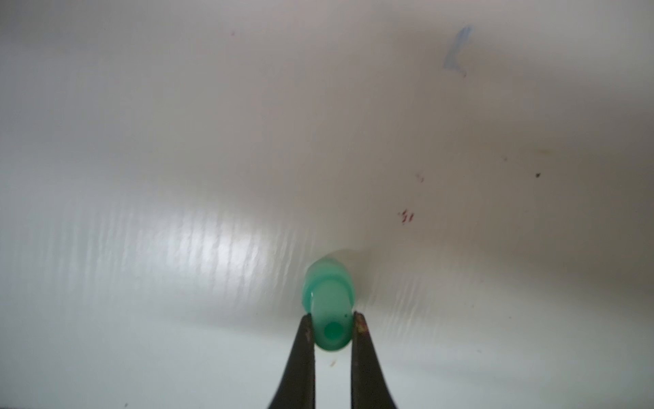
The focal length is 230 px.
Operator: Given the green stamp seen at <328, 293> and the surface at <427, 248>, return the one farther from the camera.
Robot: the surface at <427, 248>
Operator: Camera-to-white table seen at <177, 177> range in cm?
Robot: 11.3 cm
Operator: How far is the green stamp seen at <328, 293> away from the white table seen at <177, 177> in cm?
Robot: 9.1 cm
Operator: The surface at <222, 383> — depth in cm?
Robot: 12.5 cm
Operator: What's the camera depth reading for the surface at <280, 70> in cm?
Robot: 11.5 cm
